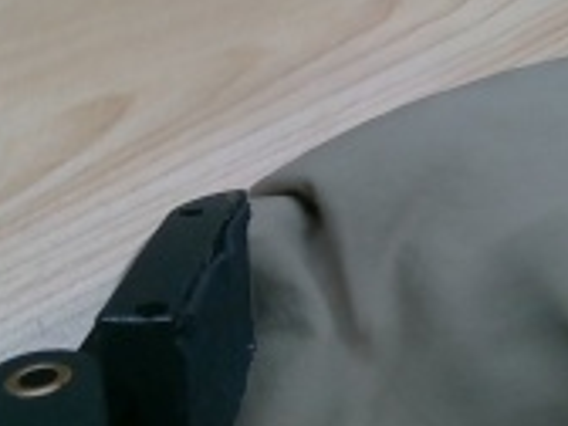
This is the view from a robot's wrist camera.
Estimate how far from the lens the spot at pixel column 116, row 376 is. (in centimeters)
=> 7.6 cm from the camera.
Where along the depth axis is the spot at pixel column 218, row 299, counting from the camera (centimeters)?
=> Somewhere near 8.7 cm.
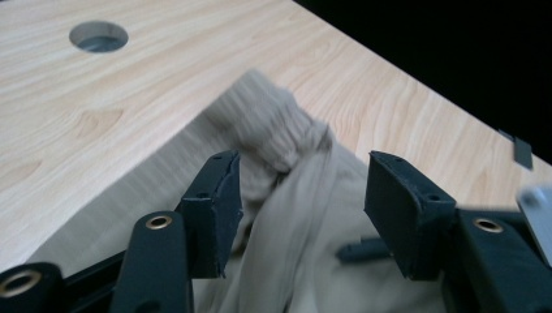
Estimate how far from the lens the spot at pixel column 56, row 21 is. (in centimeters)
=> 27.0 cm from the camera.
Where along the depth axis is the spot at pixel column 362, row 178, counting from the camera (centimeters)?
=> Somewhere near 24.8 cm.
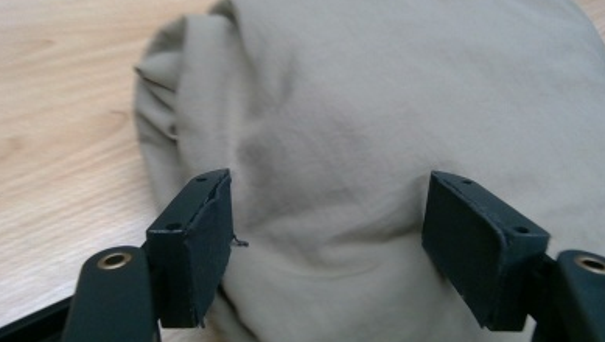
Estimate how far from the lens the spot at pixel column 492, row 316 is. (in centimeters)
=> 6.9 cm from the camera.
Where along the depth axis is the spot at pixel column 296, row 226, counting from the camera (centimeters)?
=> Somewhere near 9.5 cm.
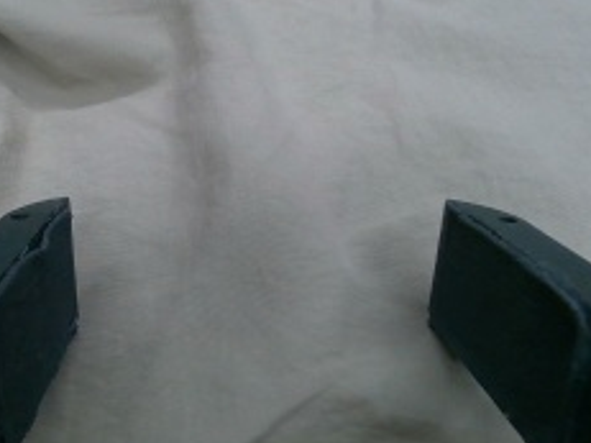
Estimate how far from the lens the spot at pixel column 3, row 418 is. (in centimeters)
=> 6.4 cm from the camera.
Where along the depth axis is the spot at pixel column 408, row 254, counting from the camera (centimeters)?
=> Somewhere near 10.5 cm.
